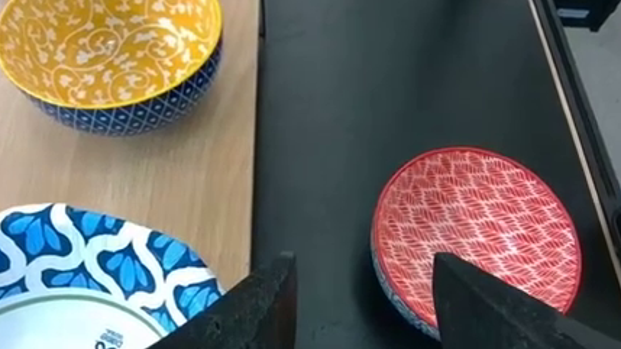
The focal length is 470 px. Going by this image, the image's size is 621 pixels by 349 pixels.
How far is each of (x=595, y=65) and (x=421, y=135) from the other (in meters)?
1.51

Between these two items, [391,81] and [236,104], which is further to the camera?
[391,81]

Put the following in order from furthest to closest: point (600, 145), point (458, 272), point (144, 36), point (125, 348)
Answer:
1. point (600, 145)
2. point (144, 36)
3. point (125, 348)
4. point (458, 272)

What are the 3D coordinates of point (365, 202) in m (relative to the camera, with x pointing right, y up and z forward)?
(0.039, -0.020, 0.330)

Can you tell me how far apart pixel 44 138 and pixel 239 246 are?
14.1cm

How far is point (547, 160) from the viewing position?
0.36m

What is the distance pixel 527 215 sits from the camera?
0.963 feet

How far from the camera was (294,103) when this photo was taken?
14.39 inches

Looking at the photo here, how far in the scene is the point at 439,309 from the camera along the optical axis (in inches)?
3.86

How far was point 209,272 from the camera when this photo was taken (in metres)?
0.20

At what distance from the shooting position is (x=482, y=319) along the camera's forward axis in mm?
78

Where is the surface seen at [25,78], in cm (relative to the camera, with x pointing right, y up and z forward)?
(-15.2, 5.1, 25.4)

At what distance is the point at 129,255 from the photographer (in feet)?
0.66

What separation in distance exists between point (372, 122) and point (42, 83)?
8.68 inches

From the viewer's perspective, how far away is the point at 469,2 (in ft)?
1.42

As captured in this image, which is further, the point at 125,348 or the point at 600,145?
the point at 600,145

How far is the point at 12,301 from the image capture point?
0.707 feet

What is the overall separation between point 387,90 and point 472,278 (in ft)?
1.00

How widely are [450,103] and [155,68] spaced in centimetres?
22.4

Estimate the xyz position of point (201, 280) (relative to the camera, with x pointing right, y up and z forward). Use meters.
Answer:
(-0.044, -0.043, 0.192)

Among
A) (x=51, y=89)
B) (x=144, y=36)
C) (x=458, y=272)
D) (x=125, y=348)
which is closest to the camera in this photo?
(x=458, y=272)

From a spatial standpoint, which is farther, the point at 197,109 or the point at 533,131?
the point at 533,131
